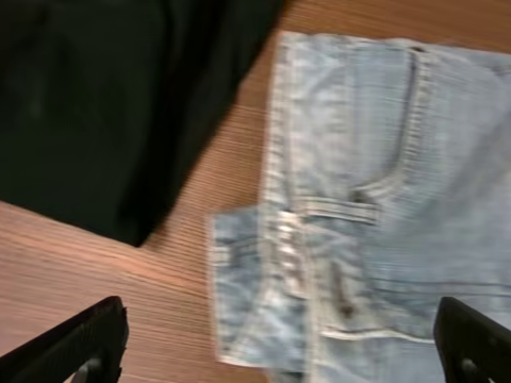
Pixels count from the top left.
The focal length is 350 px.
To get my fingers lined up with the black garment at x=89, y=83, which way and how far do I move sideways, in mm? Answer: left: 116 mm
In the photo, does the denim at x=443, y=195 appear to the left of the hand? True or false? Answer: false
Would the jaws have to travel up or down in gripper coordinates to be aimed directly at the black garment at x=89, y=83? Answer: up
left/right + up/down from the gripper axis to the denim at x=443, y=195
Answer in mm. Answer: right: 108 mm, then down: 32 mm
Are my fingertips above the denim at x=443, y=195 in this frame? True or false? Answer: false
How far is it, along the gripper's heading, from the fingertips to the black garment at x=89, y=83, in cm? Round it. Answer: 14 cm
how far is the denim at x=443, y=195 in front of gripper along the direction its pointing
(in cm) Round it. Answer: 14 cm
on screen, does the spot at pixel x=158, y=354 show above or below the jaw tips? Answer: below
